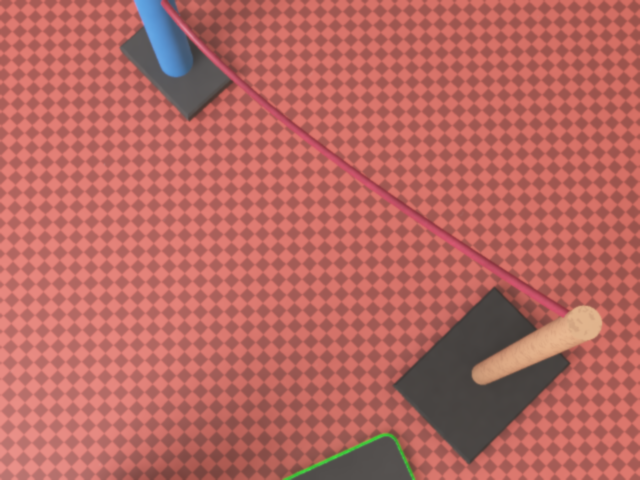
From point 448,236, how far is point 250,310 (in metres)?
0.322

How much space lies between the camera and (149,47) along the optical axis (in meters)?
0.985

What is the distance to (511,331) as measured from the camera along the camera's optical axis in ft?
3.089

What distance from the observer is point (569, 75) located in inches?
39.23

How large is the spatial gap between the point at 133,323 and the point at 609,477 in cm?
40.3

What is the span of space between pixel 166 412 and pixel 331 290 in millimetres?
166

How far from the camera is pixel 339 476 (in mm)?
927

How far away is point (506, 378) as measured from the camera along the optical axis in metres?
0.935

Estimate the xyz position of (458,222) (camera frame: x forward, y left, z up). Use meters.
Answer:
(0.973, -0.115, 0.015)

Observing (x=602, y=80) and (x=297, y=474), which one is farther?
(x=602, y=80)

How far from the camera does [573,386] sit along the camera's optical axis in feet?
3.112

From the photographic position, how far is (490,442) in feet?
3.041

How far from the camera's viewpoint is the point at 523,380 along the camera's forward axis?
3.066 feet

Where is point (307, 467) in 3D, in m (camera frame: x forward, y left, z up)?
(0.937, 0.010, -0.182)

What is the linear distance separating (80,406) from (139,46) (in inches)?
11.92

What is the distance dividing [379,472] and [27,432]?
284 mm

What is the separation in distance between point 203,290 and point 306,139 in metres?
0.229

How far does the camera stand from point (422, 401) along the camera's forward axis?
93.1cm

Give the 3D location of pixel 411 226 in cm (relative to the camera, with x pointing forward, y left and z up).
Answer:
(97.2, -7.6, 1.1)

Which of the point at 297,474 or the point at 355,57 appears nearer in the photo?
the point at 297,474
